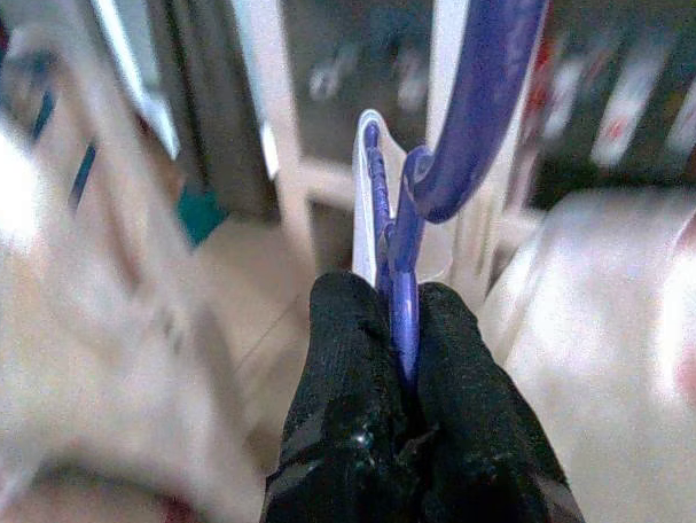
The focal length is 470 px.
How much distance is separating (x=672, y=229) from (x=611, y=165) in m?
0.538

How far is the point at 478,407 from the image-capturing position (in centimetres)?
6.2

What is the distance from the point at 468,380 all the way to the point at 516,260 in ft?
0.753

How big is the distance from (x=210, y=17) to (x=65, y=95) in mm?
875

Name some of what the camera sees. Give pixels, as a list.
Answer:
- purple plastic hanger [467, 117]

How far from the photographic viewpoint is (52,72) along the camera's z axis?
0.269 m

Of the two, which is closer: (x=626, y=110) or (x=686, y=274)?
(x=686, y=274)

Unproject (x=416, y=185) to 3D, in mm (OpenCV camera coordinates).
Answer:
(9, -10, 63)

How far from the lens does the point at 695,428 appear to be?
0.192m

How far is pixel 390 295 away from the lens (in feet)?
0.268

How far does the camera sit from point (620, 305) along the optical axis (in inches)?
8.46

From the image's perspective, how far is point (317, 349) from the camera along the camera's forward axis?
7.0cm

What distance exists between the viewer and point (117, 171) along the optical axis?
12.22 inches

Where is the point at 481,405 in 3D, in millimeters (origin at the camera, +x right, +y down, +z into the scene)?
(18, 19, 62)

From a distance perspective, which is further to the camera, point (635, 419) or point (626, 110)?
point (626, 110)

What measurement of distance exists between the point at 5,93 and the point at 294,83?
56.0cm

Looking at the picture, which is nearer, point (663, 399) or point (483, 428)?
point (483, 428)

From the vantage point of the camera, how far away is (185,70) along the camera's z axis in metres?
1.140
